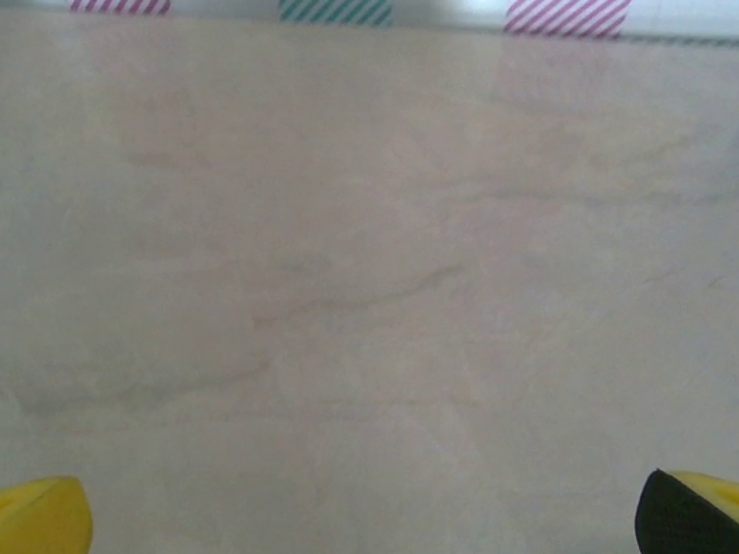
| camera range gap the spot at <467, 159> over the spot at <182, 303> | 0.07 metres |
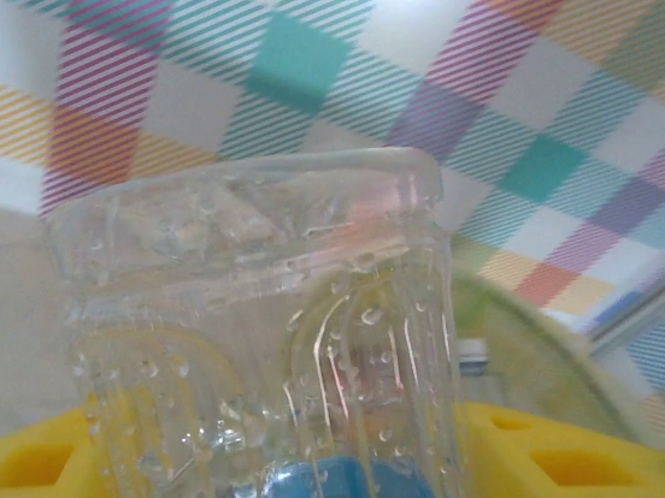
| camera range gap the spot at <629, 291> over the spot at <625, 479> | 0.78 metres |
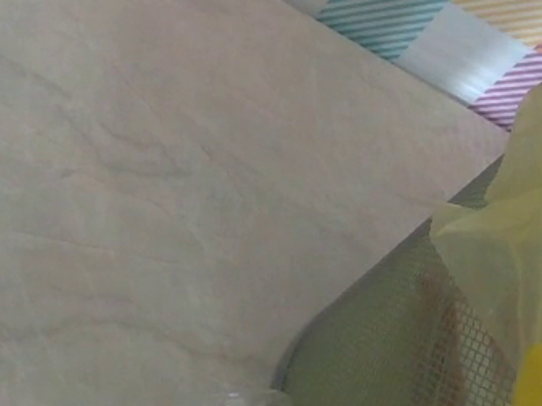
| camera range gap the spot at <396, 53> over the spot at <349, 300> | 0.26 metres |
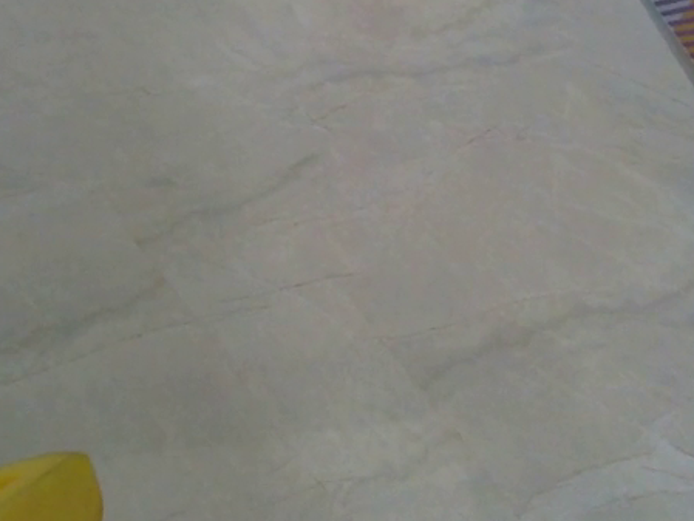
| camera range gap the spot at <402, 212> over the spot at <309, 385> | 0.05 metres |
